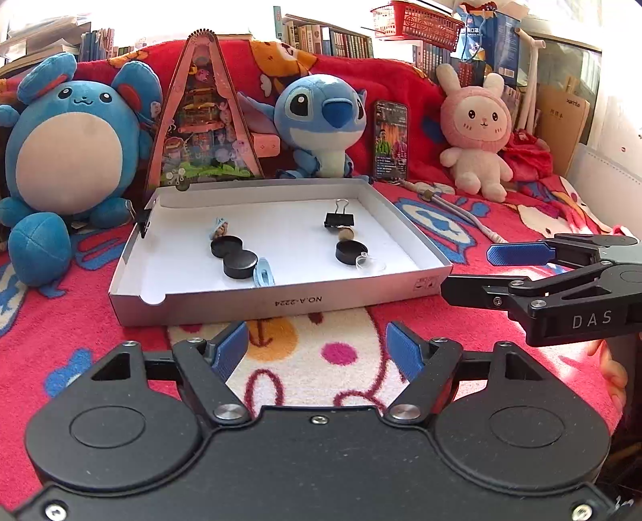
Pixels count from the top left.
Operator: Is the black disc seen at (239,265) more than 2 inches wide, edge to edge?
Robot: no
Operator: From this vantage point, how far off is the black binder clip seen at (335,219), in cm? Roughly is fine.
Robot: approx. 35 centimetres
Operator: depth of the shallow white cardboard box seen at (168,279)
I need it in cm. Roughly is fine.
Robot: approx. 25 centimetres
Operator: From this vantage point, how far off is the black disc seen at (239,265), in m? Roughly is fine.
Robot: approx. 0.26 metres
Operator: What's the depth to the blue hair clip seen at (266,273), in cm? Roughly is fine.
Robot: approx. 26 centimetres
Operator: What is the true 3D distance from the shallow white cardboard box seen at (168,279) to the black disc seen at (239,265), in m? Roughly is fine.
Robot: approx. 0.07 metres
